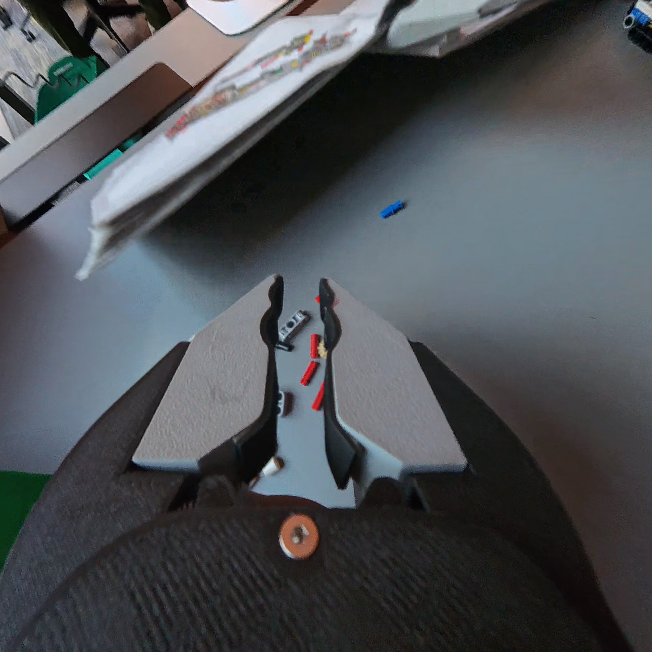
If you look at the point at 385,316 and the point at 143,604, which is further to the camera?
the point at 385,316

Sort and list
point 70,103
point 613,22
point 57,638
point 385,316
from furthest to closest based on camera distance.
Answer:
1. point 70,103
2. point 613,22
3. point 385,316
4. point 57,638

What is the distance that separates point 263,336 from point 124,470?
0.047 m

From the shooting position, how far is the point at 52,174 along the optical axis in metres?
0.338

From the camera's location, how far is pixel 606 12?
24.8 cm

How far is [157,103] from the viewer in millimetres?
340

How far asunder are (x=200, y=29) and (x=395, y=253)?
411 millimetres

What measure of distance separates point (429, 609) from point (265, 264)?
0.219 metres

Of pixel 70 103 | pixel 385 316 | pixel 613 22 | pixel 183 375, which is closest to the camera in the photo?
pixel 183 375

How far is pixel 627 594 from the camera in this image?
14.9 centimetres

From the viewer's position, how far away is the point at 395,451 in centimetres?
6.9

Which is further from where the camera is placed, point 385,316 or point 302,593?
point 385,316

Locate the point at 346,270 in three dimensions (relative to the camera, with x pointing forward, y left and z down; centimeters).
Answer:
(22.4, -1.3, -4.0)

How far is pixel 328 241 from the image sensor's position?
0.767 ft

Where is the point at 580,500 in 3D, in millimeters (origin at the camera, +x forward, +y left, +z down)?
(161, -115, 78)

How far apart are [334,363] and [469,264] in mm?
155

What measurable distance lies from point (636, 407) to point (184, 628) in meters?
0.207

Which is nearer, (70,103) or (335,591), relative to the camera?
(335,591)

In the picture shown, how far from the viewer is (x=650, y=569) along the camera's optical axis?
15.0cm

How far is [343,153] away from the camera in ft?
0.847

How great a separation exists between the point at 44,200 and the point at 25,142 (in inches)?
5.33

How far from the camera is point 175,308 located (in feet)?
0.793

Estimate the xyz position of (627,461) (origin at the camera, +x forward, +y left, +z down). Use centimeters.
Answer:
(16.2, -13.6, 6.1)
